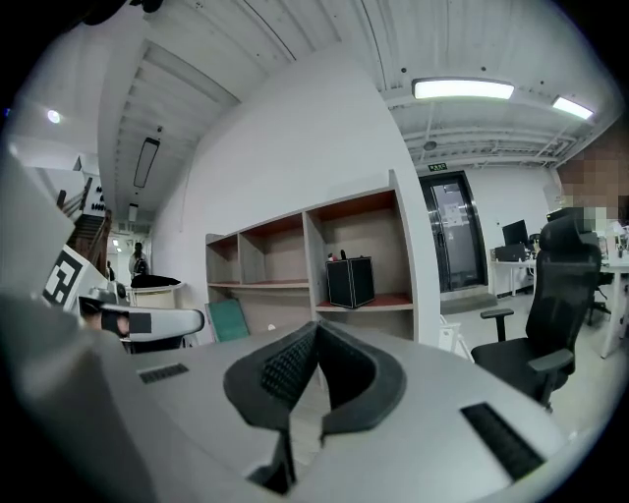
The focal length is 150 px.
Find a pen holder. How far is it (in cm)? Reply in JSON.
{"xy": [351, 282], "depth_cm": 32.5}
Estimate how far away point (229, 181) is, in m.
0.845
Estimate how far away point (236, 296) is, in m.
0.729
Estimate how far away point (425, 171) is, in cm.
239.0
